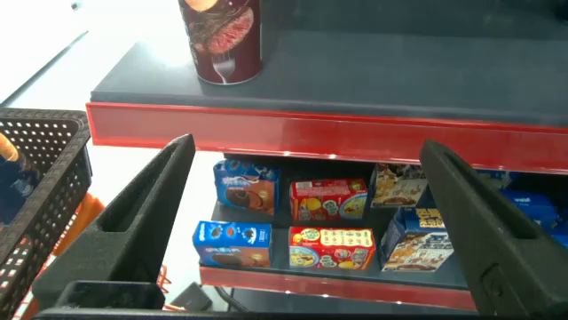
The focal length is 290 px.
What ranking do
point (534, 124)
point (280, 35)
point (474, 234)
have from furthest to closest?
point (280, 35) > point (534, 124) > point (474, 234)

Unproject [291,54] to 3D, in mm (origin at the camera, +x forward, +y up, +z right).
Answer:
(305, 114, 8)

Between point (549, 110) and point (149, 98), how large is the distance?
341 mm

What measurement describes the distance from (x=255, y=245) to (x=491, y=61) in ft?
1.388

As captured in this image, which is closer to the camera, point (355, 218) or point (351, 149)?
point (351, 149)

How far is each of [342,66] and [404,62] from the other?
0.208ft

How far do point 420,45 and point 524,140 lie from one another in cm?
14.4

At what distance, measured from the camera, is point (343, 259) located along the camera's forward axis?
1.748 ft

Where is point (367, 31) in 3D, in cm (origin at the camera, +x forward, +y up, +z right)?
(35.2, 16.1, 10.3)

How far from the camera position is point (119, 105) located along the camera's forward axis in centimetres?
25.6

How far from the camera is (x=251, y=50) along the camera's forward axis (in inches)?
9.94

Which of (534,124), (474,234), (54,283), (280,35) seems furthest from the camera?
(280,35)

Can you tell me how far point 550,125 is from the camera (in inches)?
9.11

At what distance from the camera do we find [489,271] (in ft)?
0.276

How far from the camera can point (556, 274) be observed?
2.71 inches

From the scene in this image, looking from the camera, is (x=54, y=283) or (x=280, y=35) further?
(x=280, y=35)

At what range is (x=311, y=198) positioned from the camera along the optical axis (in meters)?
0.596

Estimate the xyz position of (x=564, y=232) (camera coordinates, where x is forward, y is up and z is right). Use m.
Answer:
(0.462, -0.112, 0.454)

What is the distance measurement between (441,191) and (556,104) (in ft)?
0.725

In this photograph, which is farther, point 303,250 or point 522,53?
point 303,250

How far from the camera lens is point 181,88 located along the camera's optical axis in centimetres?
26.4

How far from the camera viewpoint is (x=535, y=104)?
242 mm
